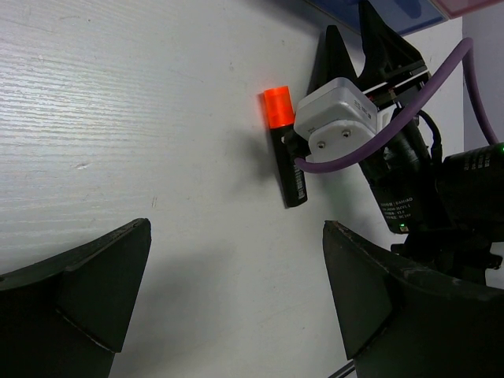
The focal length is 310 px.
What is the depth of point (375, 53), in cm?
25.3
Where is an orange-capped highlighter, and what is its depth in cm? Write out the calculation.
Pixel: (277, 98)
Edge pixels: (276, 88), (295, 206)
Apparent size = sqrt((295 - 276)^2 + (206 - 88)^2) = 120 px
Actual size ≈ 10.3 cm
Depth = focal length * actual size / apparent size = 310 * 10.3 / 120 = 26.6 cm
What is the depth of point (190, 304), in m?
0.224
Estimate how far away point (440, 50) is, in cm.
53.1
